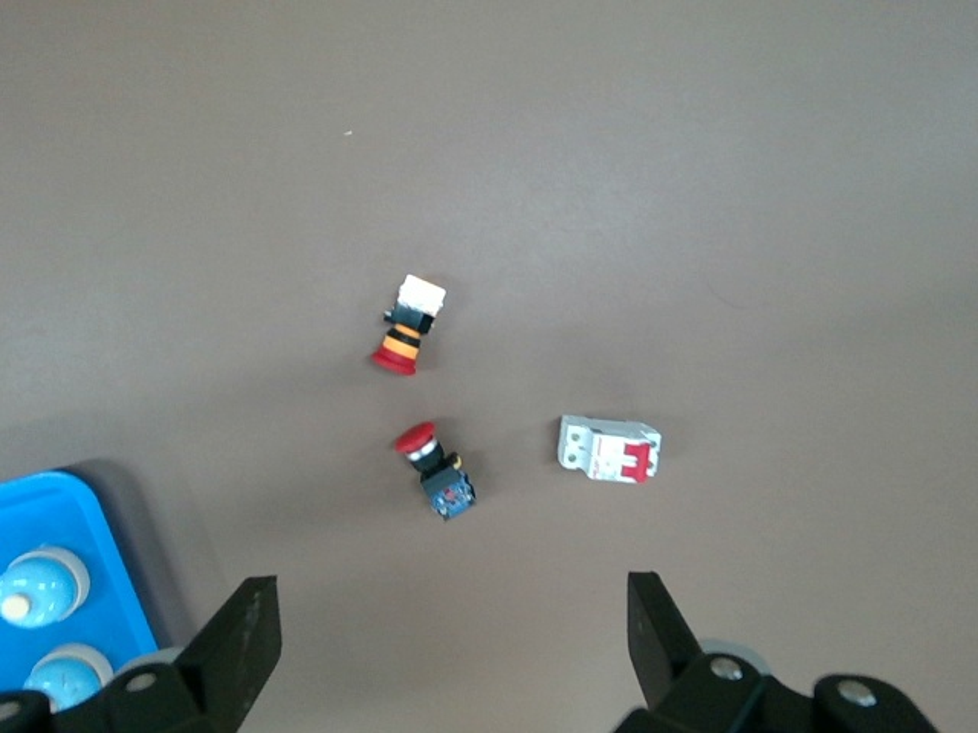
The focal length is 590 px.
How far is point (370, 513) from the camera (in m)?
0.519
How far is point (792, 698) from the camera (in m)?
0.103
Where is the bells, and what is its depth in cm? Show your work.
Position in the image: (35, 585)
Endpoints: (45, 547), (45, 625)
Size in the image = 625 - 547 = 78 px
Physical size ≈ 6.2 cm
Depth = focal length · physical size / size in the image = 590 · 6.2 / 78 = 46.9 cm
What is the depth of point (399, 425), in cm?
50.9
